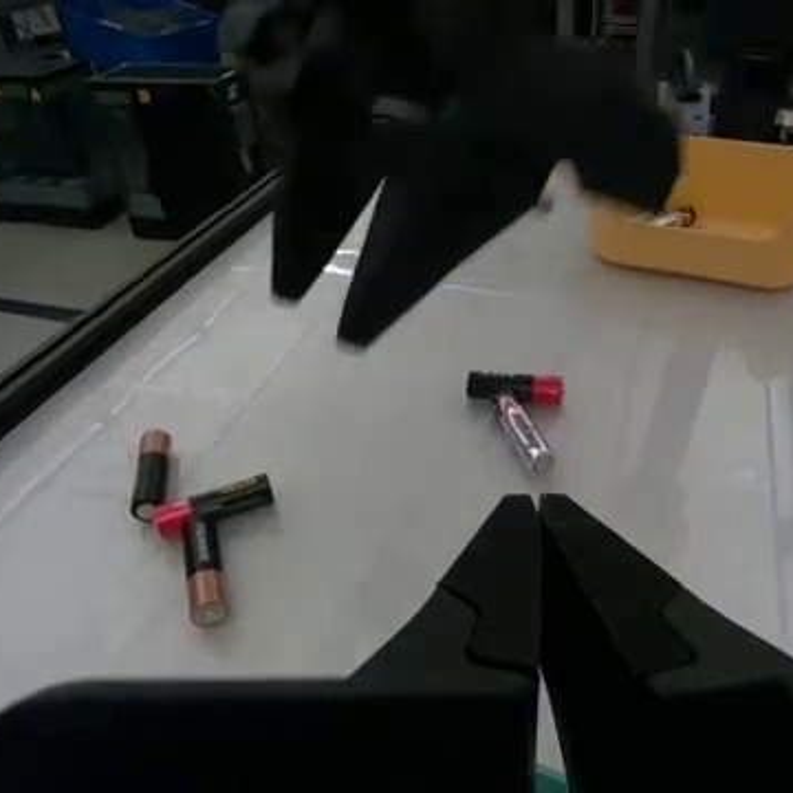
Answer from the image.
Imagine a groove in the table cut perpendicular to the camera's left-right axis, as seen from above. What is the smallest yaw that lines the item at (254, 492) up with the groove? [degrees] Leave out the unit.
73

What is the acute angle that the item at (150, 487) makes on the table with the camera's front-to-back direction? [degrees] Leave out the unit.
4

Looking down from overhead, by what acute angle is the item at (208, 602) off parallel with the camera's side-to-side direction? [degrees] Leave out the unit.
74

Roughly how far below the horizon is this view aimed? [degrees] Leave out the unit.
37

